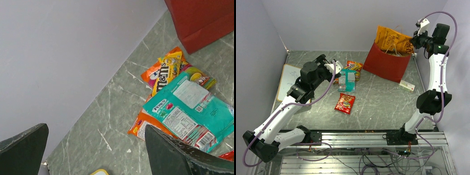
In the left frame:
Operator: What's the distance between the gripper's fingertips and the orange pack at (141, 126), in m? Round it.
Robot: 0.34
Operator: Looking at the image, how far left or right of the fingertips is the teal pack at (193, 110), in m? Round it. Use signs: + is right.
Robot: +0.20
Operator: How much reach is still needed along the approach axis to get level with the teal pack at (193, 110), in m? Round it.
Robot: 0.17
